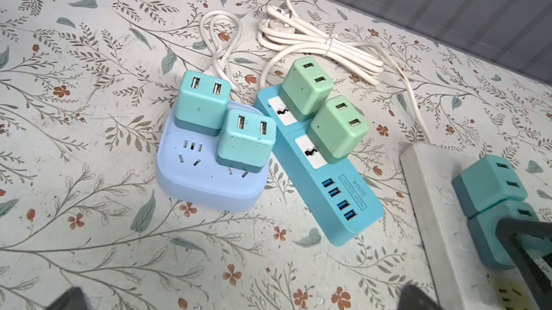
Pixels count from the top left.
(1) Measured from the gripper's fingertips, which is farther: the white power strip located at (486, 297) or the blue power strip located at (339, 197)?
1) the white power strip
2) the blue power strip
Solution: 1) the white power strip
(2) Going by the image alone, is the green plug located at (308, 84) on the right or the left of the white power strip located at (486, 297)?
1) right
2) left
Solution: 2) left
